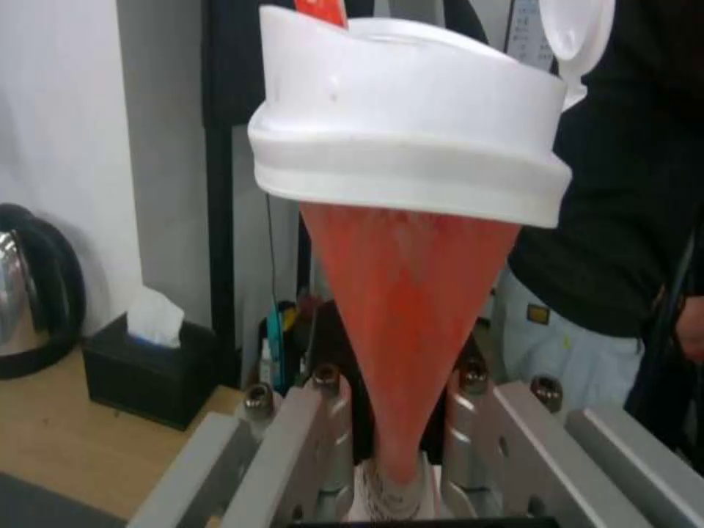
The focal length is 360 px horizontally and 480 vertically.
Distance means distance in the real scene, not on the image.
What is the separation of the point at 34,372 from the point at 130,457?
1.005ft

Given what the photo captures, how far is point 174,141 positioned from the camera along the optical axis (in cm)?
74.0

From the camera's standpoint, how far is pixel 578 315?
0.79 metres

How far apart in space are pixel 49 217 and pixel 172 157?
29.1cm

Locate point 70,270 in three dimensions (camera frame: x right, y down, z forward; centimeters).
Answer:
(-55.4, 0.5, 68.5)

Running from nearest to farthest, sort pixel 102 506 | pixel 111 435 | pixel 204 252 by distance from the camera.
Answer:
1. pixel 102 506
2. pixel 111 435
3. pixel 204 252

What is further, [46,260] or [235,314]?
[235,314]

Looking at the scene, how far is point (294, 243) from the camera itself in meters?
1.32

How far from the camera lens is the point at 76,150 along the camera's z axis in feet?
2.26

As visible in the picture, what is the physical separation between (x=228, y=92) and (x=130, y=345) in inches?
15.28

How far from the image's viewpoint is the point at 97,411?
648 millimetres

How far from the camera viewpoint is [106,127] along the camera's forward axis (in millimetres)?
656

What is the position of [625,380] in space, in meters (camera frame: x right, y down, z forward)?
(0.601, 0.190, 0.787)

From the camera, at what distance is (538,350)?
2.810 ft

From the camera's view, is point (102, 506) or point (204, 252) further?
point (204, 252)

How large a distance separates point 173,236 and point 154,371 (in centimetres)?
25.3

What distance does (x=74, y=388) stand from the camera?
2.247 ft
